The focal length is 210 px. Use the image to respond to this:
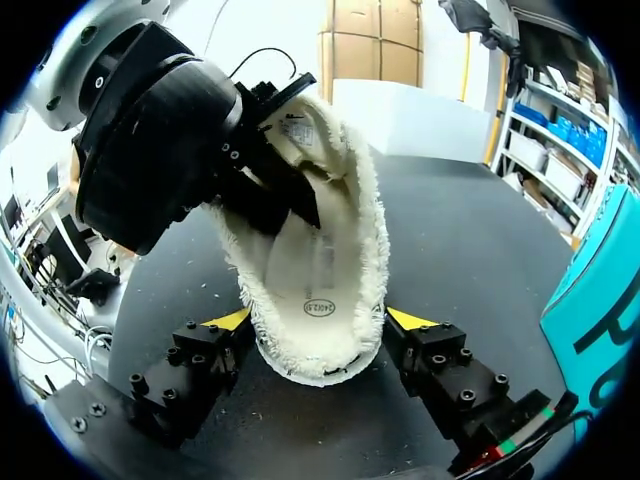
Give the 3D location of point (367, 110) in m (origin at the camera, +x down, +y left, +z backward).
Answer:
(-0.270, -0.102, -0.387)

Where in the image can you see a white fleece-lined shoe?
[346,191]

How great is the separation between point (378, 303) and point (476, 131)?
50.2cm

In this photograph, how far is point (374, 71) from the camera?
43.27 inches

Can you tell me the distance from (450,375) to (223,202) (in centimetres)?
14.2

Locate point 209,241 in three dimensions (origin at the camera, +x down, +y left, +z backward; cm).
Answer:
(0.5, 10.7, -18.4)

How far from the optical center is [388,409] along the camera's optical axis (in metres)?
0.084

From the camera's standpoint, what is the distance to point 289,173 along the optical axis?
0.411 ft

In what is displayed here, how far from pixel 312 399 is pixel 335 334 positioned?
4.3 centimetres

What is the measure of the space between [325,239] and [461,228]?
172 mm

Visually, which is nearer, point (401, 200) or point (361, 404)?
point (361, 404)

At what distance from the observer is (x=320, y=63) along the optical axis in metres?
1.076

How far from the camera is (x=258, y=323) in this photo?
0.300 feet

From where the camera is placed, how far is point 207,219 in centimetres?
21.1

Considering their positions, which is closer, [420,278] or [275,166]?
[275,166]

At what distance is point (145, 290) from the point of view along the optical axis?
0.136 m

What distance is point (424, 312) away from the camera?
5.21 inches

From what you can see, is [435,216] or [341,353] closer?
[341,353]
